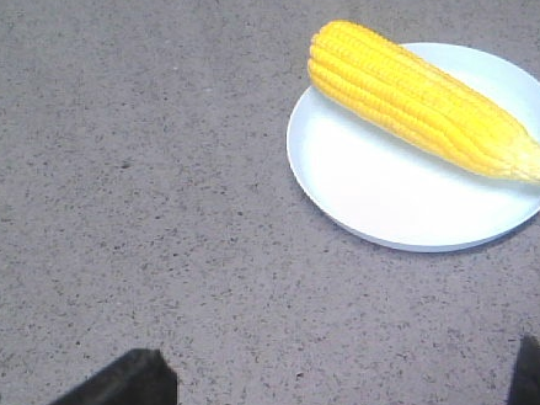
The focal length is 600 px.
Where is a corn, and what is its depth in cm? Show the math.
Pixel: (361, 69)
Edges: (416, 144), (454, 79)
Size in the image = sqrt((454 - 416)**2 + (144 - 79)**2) = 75 px
True size ~ 4.4 cm
Distance = focal length * true size / size in the image = 600 * 4.4 / 75 = 35.2 cm
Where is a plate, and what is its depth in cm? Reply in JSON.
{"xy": [391, 192], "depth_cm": 38.5}
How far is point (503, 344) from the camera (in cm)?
32.6
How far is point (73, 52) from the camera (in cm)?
49.0
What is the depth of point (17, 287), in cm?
36.4
